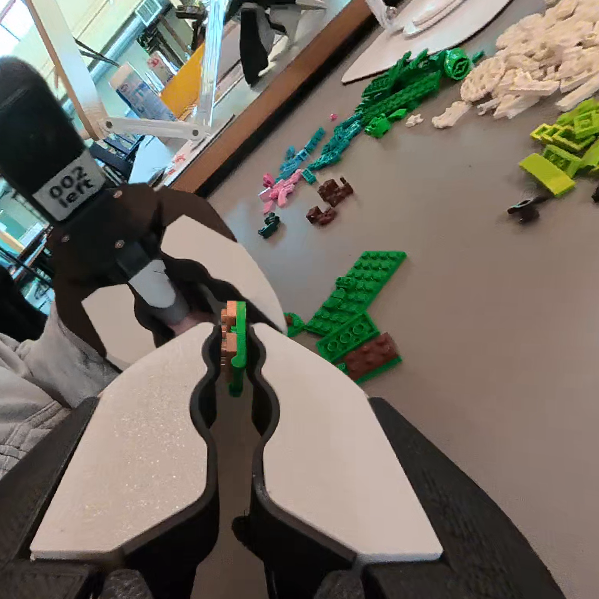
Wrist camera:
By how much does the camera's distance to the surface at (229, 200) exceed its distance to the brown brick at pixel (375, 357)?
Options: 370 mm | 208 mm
370 mm
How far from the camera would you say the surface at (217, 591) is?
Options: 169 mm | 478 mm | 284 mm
169 mm
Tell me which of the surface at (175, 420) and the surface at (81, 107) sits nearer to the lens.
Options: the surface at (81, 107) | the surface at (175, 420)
the surface at (175, 420)
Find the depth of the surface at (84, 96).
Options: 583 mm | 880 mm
583 mm
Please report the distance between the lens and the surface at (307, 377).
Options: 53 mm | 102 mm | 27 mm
102 mm
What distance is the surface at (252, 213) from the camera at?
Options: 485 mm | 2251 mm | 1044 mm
485 mm
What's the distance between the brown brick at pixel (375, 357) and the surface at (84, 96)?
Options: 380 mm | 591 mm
591 mm
